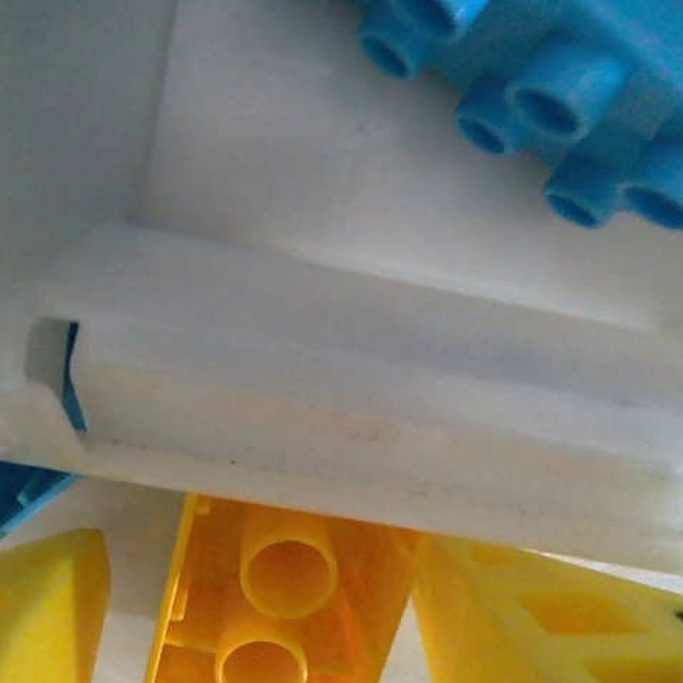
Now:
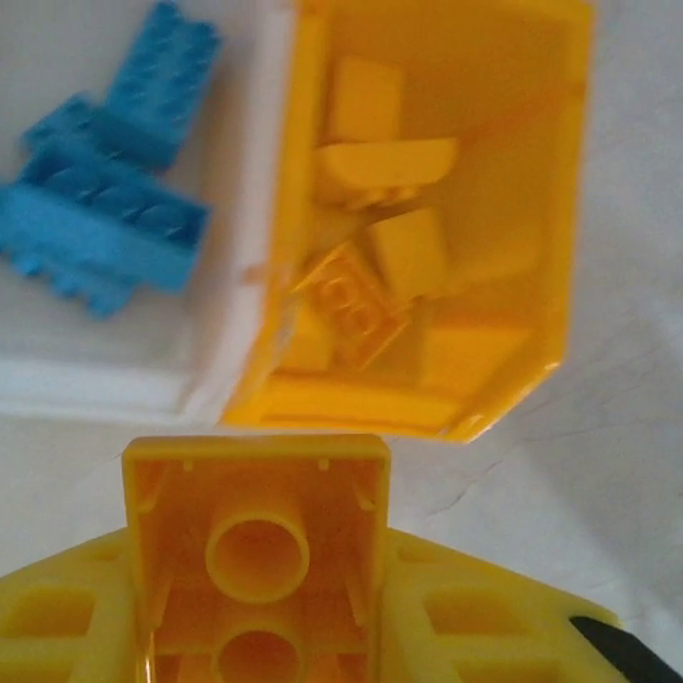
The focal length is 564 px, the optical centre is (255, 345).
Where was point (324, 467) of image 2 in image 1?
moved
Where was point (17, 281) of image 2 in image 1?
[346, 90]
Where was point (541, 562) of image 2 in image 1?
out of view
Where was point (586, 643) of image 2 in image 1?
on the gripper
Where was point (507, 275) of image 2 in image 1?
out of view
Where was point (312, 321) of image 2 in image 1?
out of view
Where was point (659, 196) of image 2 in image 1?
out of view
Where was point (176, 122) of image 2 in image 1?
out of view
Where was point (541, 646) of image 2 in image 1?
on the gripper
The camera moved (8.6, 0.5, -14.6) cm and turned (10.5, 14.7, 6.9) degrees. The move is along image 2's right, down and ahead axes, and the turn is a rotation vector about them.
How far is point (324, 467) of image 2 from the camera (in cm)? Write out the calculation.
In image 1: it moved, so can't triangulate
Depth by eye ≈ 7.2 cm
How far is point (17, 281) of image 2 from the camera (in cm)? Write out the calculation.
In image 1: (346, 90)
Lens distortion: small
Corrected for the turn = (346, 90) rotated by (-10.5, -14.7, -6.9) degrees = (176, 207)
Disparity in x = 176 - 17 = 159 px
Pixels from centre = 176 - 255 = -79 px
Depth = (focal length · move right - pixels from centre · move ahead) / disparity = (564 · 8.6 - (-79) · (-14.6)) / 159 = (4850.4 - 1153.4) / 159 = 3697 / 159 = 23.3 cm
